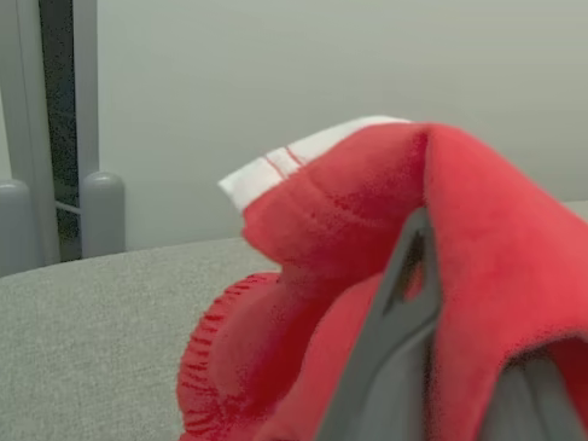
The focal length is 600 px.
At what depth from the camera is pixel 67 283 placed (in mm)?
407

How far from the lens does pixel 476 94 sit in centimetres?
71.7

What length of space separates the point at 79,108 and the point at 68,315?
0.892 feet

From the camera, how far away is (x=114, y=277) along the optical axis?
0.412 m

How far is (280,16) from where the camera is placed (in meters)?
0.582

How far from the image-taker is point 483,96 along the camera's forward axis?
723mm

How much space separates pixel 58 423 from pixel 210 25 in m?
0.376

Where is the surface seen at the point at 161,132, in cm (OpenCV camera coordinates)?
(-12.7, -8.9, 63.4)

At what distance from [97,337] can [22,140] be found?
30.1 cm

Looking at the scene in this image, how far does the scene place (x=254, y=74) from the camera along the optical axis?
0.617m

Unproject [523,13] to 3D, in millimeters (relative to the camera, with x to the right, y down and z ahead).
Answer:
(266, -248, 654)

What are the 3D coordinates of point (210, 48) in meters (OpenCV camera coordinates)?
(-0.076, -0.162, 0.588)

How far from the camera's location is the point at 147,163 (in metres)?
0.656

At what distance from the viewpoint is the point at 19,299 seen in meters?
0.397

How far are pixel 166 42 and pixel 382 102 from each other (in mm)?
239

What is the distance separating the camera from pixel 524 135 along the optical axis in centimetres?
79.7

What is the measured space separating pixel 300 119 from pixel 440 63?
0.175 metres

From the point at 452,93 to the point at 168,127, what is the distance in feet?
1.066
